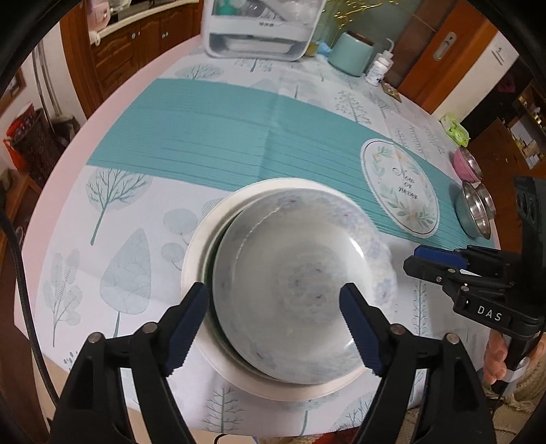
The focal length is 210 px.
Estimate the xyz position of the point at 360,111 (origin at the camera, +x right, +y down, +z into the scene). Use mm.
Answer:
(194, -261, 372)

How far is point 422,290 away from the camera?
23.9cm

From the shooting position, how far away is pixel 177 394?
13.6 cm

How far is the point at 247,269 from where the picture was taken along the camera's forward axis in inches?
7.30

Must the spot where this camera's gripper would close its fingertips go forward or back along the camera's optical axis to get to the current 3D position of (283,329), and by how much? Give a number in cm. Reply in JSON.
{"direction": "forward", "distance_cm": 4.6}

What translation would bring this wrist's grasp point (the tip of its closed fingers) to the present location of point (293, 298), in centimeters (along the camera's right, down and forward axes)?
(2.1, 2.8, 5.9)

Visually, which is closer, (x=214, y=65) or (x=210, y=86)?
(x=210, y=86)

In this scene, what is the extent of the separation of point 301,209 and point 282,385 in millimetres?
167

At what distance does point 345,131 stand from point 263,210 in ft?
0.80

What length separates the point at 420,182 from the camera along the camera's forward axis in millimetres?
331

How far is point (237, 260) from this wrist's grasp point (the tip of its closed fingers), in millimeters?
55

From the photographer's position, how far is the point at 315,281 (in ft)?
0.64

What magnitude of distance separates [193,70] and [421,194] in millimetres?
506

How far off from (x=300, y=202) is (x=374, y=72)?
58.2 centimetres

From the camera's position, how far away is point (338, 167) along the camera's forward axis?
27.9 centimetres

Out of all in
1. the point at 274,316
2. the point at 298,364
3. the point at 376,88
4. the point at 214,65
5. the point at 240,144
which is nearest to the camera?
the point at 298,364

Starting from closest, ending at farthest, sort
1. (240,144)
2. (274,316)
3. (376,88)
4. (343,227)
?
1. (274,316)
2. (343,227)
3. (240,144)
4. (376,88)

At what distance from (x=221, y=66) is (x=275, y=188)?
0.34 metres

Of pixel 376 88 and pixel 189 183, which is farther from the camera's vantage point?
pixel 376 88

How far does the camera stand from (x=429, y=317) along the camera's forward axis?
0.23 m

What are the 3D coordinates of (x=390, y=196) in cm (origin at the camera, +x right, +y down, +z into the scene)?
(18.6, -5.5, 28.7)

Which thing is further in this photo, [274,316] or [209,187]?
[209,187]

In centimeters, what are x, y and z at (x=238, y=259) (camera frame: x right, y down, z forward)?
(-2.9, 2.3, 17.7)

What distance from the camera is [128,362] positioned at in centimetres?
5.7

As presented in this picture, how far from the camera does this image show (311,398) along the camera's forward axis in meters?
0.14

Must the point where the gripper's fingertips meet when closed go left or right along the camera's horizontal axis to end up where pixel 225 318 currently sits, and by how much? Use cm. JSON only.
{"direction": "left", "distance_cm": 3.4}

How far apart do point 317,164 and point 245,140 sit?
10.3cm
